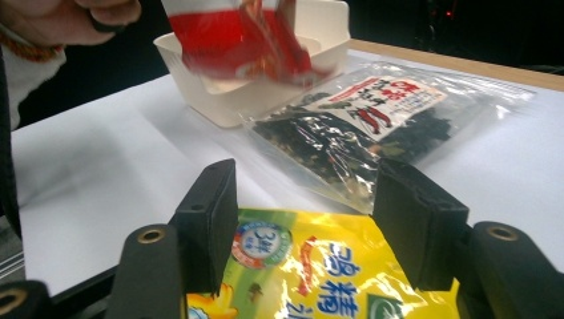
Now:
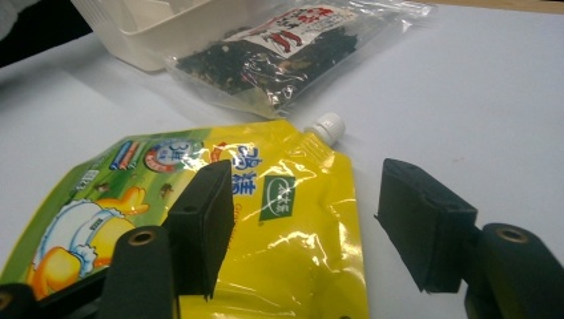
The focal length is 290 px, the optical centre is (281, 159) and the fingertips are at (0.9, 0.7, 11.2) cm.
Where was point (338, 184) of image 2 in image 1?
out of view
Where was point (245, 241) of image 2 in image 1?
out of view
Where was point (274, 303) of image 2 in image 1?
out of view
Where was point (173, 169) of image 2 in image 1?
[262, 264]
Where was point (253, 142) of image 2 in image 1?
[345, 241]
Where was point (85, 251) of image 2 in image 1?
out of view
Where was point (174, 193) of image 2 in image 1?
[265, 297]
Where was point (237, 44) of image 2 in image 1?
[321, 117]
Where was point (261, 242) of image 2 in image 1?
out of view
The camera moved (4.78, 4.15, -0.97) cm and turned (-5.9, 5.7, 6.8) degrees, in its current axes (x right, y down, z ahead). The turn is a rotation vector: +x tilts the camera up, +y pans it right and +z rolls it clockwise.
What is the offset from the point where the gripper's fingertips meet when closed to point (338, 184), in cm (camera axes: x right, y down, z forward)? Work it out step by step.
Same point in image 1: out of view, so can't triangulate
Depth ≈ 16.7 cm
Right of the camera = (x - centre x) × depth / focal length = (338 - 281) × 16.7 / 290 = 3.3 cm
Down from the camera = (y - centre y) × depth / focal length = (184 - 159) × 16.7 / 290 = 1.4 cm
From the fingertips = (right, down, depth) - fingertips = (3.3, 1.4, 16.7) - (0.9, 0.7, 11.2) = (2.4, 0.7, 5.5) cm
If I closed now, would that point be between the fingertips? no
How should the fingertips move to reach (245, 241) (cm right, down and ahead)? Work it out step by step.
Same point in image 1: out of view, so can't triangulate
Depth ≈ 14.8 cm
Right of the camera = (x - centre x) × depth / focal length = (245 - 281) × 14.8 / 290 = -1.8 cm
Down from the camera = (y - centre y) × depth / focal length = (241 - 159) × 14.8 / 290 = 4.2 cm
From the fingertips = (right, down, depth) - fingertips = (-1.8, 4.2, 14.8) - (0.9, 0.7, 11.2) = (-2.7, 3.5, 3.6) cm
If I closed now, would that point be between the fingertips? no
